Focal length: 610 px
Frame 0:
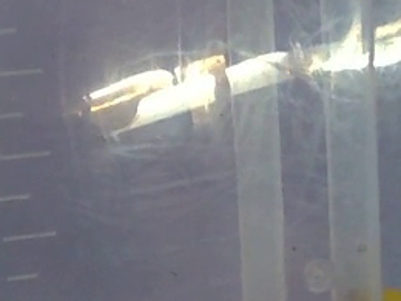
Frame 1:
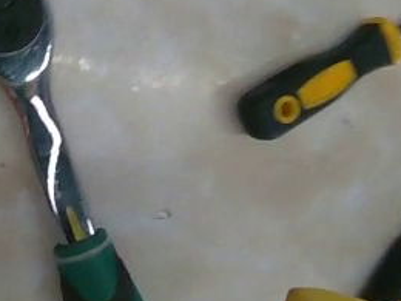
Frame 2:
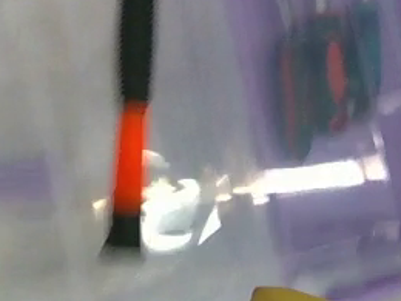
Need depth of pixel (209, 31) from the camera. around 13.0 inches
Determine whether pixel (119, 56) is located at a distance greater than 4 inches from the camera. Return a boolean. true
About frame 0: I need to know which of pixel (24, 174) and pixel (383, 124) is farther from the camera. pixel (383, 124)
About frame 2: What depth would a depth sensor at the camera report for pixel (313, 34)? around 13.2 inches
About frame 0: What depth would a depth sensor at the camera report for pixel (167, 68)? around 8.1 inches
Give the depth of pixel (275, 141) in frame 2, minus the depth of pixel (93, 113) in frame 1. 6.3 inches
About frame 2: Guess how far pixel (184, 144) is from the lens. around 12.9 inches
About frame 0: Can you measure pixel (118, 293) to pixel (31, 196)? around 1.8 inches
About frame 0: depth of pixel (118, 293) around 8.3 inches
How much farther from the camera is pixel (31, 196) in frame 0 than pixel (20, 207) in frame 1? 1.1 inches
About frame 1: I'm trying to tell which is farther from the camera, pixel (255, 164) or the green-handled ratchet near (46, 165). pixel (255, 164)
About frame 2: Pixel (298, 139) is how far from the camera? around 13.5 inches
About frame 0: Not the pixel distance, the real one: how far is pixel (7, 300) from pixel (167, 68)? around 3.8 inches
